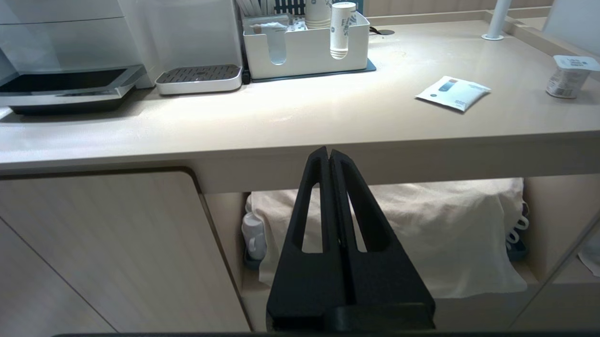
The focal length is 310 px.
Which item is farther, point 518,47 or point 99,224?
point 518,47

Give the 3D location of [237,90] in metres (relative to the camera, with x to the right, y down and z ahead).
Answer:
(-0.141, -0.175, 0.701)

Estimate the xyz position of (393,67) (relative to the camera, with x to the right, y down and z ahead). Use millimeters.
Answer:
(228, -248, 757)

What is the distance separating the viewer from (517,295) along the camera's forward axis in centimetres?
85.1

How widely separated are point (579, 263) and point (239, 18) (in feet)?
3.655

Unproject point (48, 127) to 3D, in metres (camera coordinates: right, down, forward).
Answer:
(-0.508, -0.083, 0.625)

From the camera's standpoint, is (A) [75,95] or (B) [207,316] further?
(B) [207,316]

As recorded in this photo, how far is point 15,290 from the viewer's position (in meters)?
0.788

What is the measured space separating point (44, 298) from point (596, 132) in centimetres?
128.0

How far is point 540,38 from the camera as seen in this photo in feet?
2.595

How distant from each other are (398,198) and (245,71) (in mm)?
512

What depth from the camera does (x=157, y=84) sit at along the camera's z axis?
27.12 inches

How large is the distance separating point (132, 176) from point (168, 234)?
162mm

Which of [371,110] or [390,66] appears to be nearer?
[371,110]

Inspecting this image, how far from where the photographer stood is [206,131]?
0.572 meters

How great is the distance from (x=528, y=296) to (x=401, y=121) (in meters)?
0.710

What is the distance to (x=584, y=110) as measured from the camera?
54.9 centimetres

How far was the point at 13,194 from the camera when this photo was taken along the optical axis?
22.68 inches

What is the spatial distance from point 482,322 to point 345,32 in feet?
3.145

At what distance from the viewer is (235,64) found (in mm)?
749

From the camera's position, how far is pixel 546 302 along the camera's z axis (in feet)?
2.911
